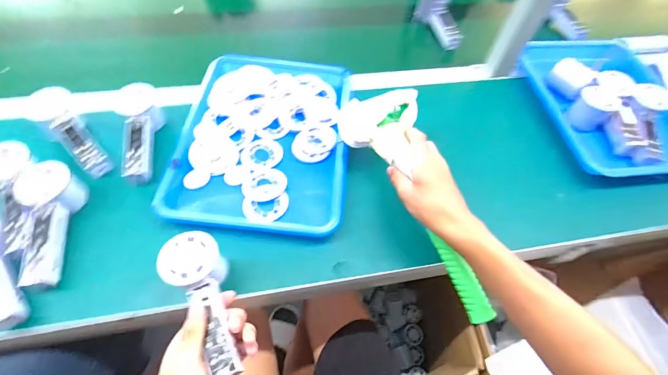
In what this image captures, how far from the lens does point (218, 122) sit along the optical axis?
54.9 centimetres

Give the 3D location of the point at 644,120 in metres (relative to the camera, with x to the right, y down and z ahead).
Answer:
(0.524, -0.113, 0.577)

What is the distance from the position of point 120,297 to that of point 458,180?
64.2 cm

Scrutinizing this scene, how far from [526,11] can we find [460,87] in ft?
0.548

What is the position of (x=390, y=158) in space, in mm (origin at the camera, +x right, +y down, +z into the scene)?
(79, -41, 480)

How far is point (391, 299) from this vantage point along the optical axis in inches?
39.93

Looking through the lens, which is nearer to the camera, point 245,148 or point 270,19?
point 245,148

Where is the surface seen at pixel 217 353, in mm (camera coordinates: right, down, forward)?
(-113, 160, 329)

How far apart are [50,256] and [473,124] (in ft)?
2.391

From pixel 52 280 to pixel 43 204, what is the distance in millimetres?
93

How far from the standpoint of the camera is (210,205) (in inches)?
18.63

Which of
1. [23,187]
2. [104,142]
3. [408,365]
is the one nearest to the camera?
[23,187]

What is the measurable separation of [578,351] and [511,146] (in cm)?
44.0

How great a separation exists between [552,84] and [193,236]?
0.665 metres

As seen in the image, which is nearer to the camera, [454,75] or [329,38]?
[454,75]

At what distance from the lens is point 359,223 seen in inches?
18.92

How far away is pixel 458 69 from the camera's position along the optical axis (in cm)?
69.7

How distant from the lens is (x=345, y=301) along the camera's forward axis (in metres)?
0.660

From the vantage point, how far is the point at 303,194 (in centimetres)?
49.0

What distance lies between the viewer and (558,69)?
25.10 inches

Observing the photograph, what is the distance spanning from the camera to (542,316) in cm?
33.8

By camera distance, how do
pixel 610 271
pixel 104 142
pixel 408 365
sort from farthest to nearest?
1. pixel 408 365
2. pixel 610 271
3. pixel 104 142

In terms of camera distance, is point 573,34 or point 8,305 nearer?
point 8,305
